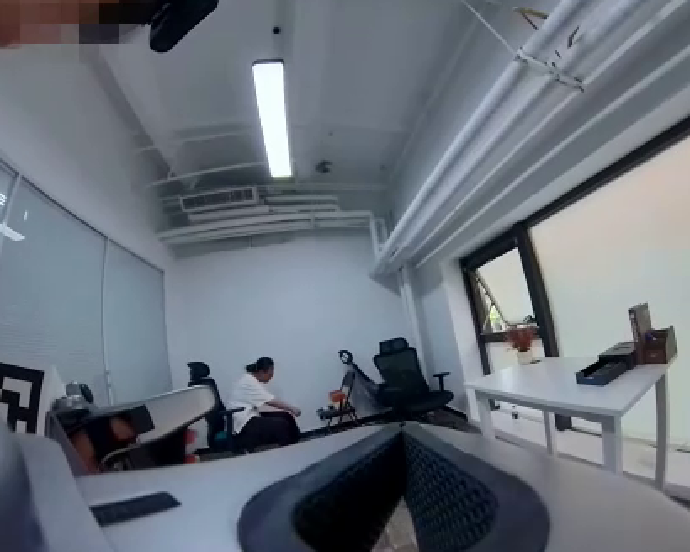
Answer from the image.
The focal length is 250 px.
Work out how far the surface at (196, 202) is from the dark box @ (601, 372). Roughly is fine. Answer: 3.7 m.
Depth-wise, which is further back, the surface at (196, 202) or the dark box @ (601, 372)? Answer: The surface at (196, 202).
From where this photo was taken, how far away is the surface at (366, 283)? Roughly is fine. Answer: 3.4 m.
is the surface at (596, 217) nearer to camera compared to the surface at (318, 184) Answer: Yes.
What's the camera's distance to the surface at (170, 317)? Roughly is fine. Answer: 3.0 m.
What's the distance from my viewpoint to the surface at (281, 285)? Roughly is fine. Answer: 3.3 m.
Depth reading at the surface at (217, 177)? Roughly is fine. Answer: 3.1 m.
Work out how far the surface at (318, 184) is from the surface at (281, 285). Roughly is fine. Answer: 1.4 m.
